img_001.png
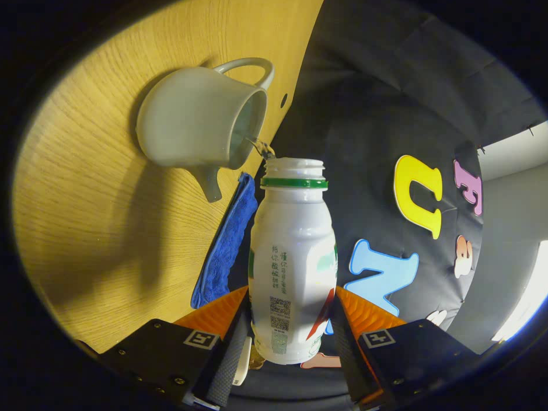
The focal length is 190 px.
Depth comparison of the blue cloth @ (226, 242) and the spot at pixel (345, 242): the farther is the spot at pixel (345, 242).
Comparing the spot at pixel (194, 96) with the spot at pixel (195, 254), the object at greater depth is the spot at pixel (195, 254).
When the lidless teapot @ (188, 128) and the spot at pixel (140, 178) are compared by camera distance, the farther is the spot at pixel (140, 178).
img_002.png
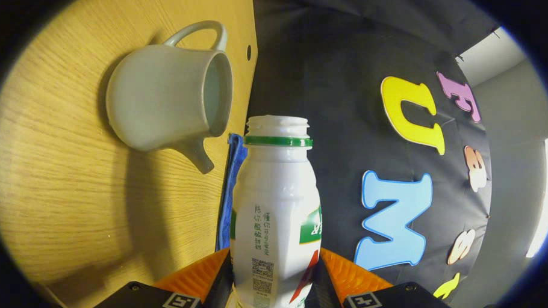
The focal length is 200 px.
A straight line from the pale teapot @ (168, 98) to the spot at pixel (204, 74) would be 23 mm long.
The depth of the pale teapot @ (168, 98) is 81 mm.
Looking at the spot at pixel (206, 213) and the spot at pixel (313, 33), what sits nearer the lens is the spot at pixel (206, 213).
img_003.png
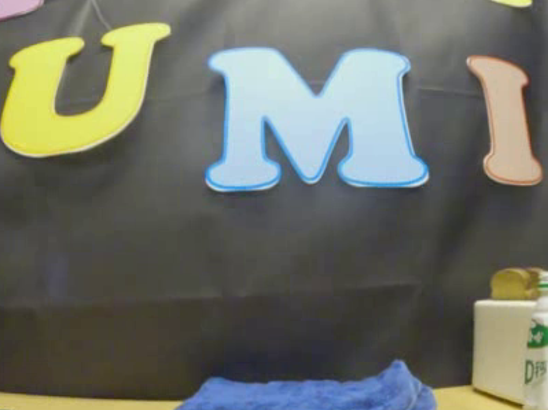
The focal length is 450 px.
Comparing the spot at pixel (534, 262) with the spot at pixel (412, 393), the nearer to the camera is the spot at pixel (412, 393).
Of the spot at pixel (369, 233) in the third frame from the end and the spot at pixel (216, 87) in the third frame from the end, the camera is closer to the spot at pixel (216, 87) in the third frame from the end.
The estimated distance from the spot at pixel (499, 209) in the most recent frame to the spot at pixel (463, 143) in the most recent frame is 153 mm.
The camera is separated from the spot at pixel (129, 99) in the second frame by 80 mm.
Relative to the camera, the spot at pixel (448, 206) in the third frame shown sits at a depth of 734 mm.
